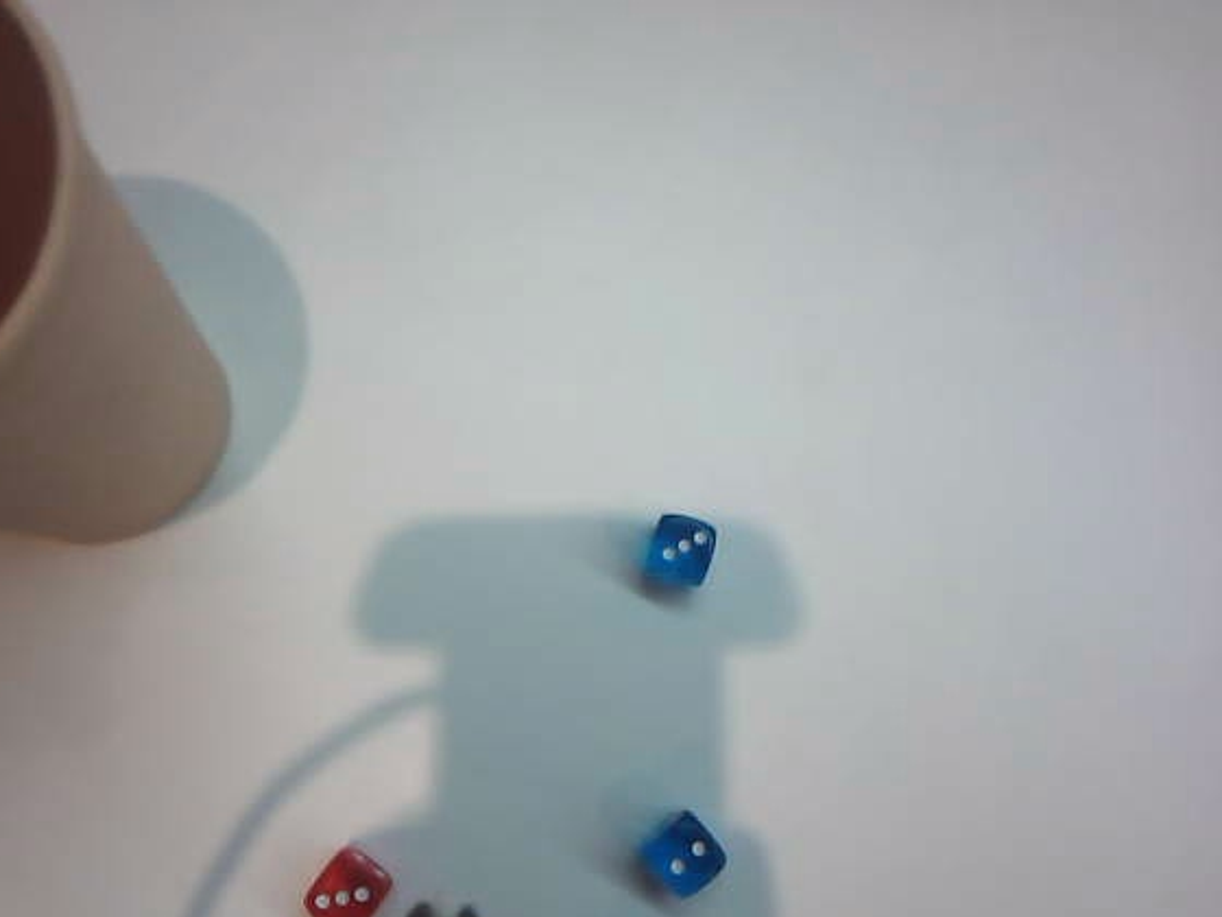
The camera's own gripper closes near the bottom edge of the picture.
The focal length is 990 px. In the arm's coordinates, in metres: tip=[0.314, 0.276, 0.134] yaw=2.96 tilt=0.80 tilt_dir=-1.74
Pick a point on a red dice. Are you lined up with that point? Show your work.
Red dice: pixel (352, 885)
Where the gripper would land if lowered straight down: (500, 840)
Error right in the image ≈ -0.026 m
Error up in the image ≈ -0.008 m
Image right, in the arm's axes = (cos(yaw), sin(yaw)) = (cos(2.96), sin(2.96)) = (-0.984, 0.181)
Image up, in the arm's axes = (-sin(yaw), cos(yaw)) = (-0.181, -0.984)
Move = error right × image right + error up × image up = -0.026 × (-0.984, 0.181) + (-0.008) × (-0.181, -0.984) = (0.027, 0.003) m
New position = tip + move = (0.314, 0.276) + (0.027, 0.003) = (0.341, 0.279) m
Distance to move = √(0.027² + 0.003²) = 0.027 m
Lined up (within 0.02 m)? 0.027 ≥ 0.02, so no
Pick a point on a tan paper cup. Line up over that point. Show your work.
Tan paper cup: pixel (27, 383)
Where the gripper would land if lowered straight down: (500, 840)
Error right in the image ≈ -0.056 m
Error up in the image ≈ 0.059 m
Image right, in the arm's axes = (cos(yaw), sin(yaw)) = (cos(2.96), sin(2.96)) = (-0.984, 0.181)
Image up, in the arm's axes = (-sin(yaw), cos(yaw)) = (-0.181, -0.984)
Move = error right × image right + error up × image up = -0.056 × (-0.984, 0.181) + 0.059 × (-0.181, -0.984) = (0.044, -0.068) m
New position = tip + move = (0.314, 0.276) + (0.044, -0.068) = (0.358, 0.208) m
Distance to move = √(0.044² + (-0.068)²) = 0.081 m
Already lined up (within 0.02 m)? 0.081 ≥ 0.02, so no
